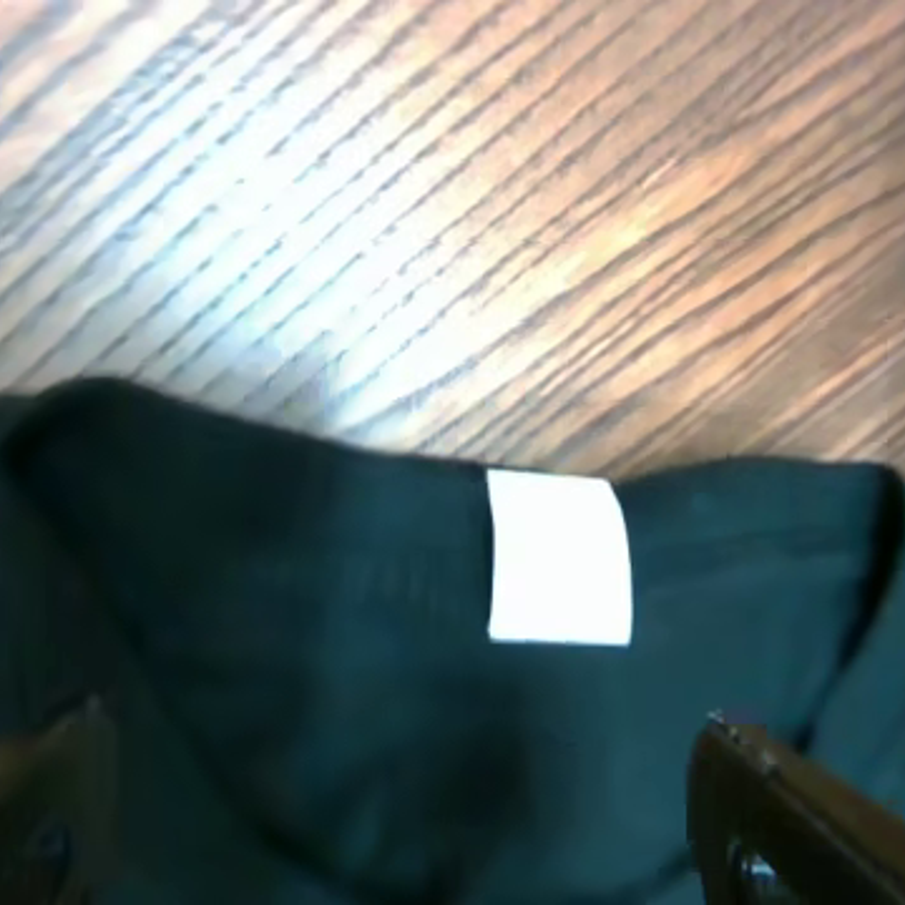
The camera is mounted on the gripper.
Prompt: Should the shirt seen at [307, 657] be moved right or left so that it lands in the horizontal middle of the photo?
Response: Right.

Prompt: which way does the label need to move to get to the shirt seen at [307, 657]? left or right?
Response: Left.

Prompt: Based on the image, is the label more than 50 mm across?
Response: No.

